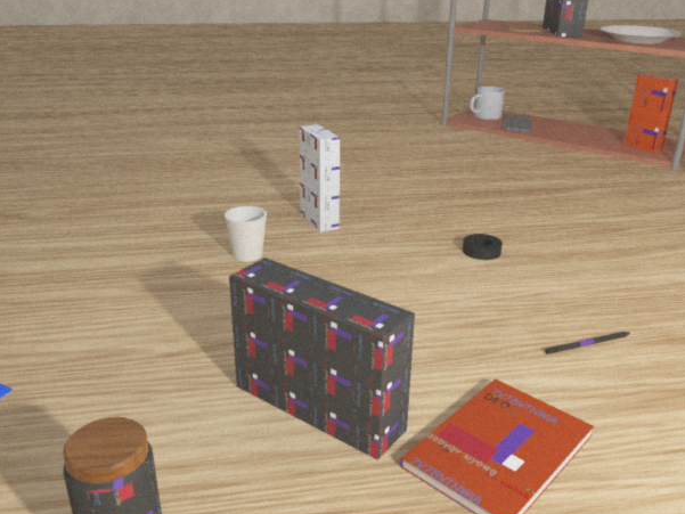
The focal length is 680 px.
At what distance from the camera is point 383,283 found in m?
1.068

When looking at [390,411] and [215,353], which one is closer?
[390,411]

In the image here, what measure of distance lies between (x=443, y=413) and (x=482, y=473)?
0.113 metres

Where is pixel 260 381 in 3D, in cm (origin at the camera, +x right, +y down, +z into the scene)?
(-9.6, 14.5, 79.4)

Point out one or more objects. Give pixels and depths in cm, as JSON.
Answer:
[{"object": "box", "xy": [319, 177], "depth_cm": 119.2}, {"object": "cup", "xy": [246, 231], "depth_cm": 109.8}, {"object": "jar", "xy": [112, 474], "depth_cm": 52.4}]

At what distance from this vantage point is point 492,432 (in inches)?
29.12

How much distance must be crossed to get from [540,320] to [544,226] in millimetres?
350

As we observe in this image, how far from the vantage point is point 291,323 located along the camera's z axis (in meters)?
0.724

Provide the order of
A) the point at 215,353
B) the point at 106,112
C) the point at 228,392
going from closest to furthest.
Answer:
the point at 228,392
the point at 215,353
the point at 106,112

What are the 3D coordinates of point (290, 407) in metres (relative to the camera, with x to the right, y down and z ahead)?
(-0.060, 0.172, 0.778)

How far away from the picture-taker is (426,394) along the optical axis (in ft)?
2.687

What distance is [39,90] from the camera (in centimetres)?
220.5

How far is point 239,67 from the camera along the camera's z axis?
101.61 inches

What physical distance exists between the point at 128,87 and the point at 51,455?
1776 millimetres

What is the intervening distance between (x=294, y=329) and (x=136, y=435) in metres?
0.218

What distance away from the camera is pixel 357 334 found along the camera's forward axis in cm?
66.9

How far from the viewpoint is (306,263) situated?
3.691 feet

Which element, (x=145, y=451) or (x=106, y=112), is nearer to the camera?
(x=145, y=451)
